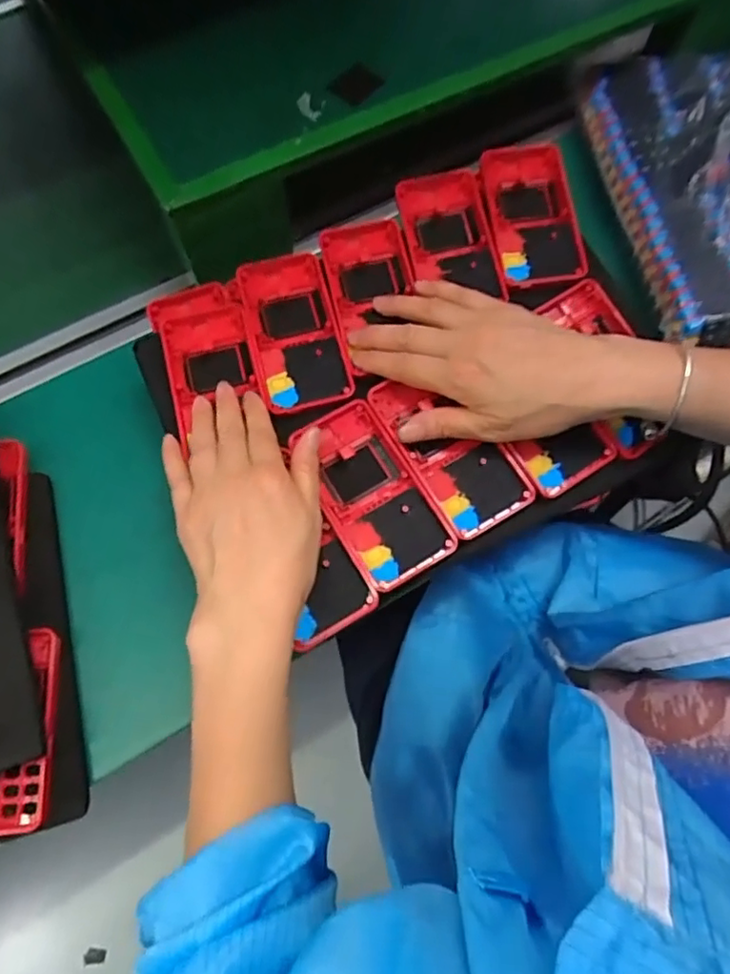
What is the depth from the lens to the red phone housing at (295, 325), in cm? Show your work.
Edges: (274, 258), (313, 408)
True size across the line of sight: about 11.2 cm
Size in pixels = sqrt((313 - 274)^2 + (408 - 258)^2) = 155 px
Focal length: about 610 px
Distance from the camera = focal length * true size / size in pixels = 610 * 11.2 / 155 = 44.1 cm
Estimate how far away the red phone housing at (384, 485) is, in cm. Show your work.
Edges: (320, 417), (421, 573)
True size across the line of sight: about 12.2 cm
Size in pixels = sqrt((421 - 320)^2 + (573 - 417)^2) = 186 px
Distance from the camera = focal length * true size / size in pixels = 610 * 12.2 / 186 = 40.0 cm
